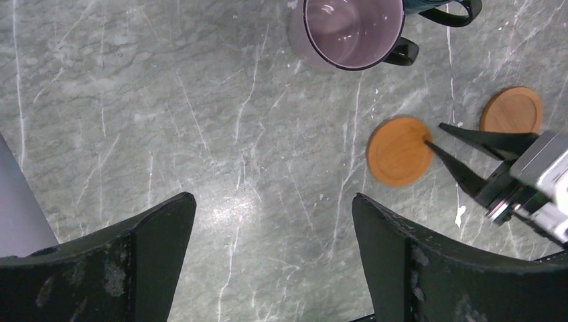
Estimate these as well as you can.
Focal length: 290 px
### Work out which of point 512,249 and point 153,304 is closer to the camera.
Point 153,304 is closest.

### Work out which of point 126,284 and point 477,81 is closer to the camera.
Point 126,284 is closest.

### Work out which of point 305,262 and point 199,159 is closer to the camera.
Point 199,159 is closest.

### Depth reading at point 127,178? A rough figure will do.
It's 0.32 meters away.

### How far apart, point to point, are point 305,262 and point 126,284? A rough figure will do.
0.33 meters or so.

